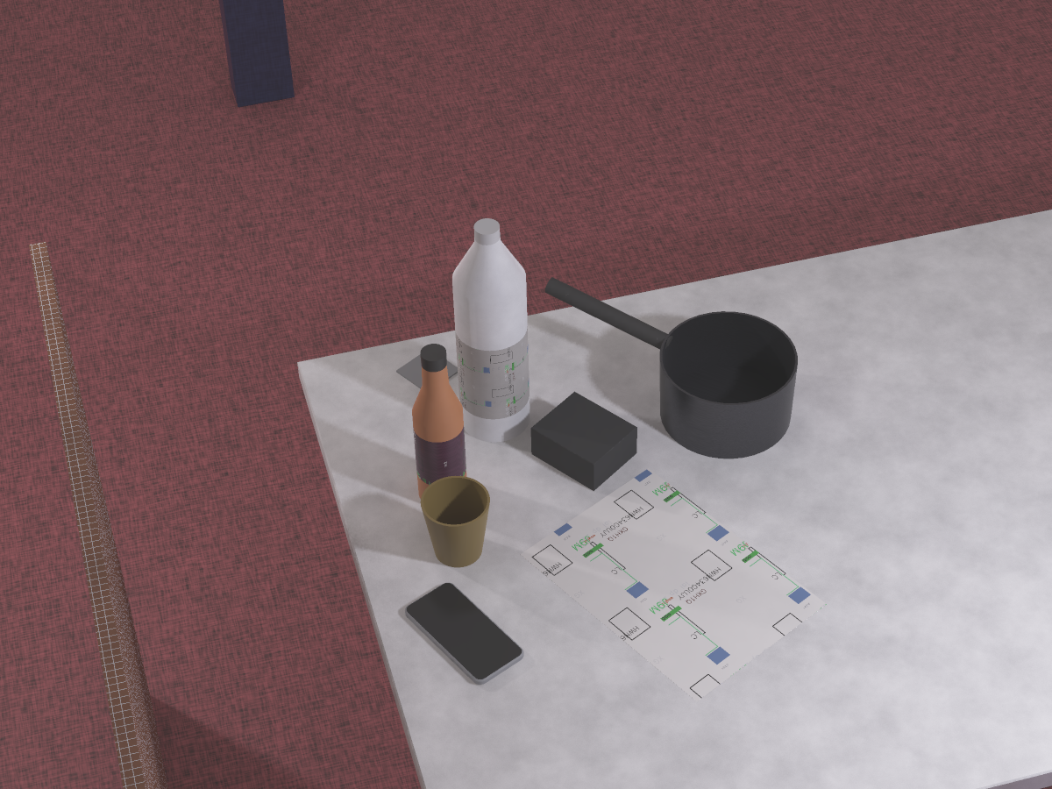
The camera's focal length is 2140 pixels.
1. The box at column 584, row 441 is how far from the camera in cm? No need to be exact. Write numbers in words.
Two hundred sixty centimetres.
2. Need depth of the bottle at column 437, row 422 from the camera. Use cm. No need to be exact. Write numbers in words.
Two hundred forty-nine centimetres.
3. distance camera the surface at column 625, row 580
Use cm. No need to be exact. Write numbers in words.
Two hundred fifty centimetres.
4. In the actual world, the bottle at column 437, row 422 is how far from the pot at column 713, row 373 in cm? No need to be exact. Write numbers in words.
Forty-three centimetres.
5. Check: the pot at column 713, row 373 nearer than 620 centimetres to camera? Write 1 for yes and 0 for no.
1
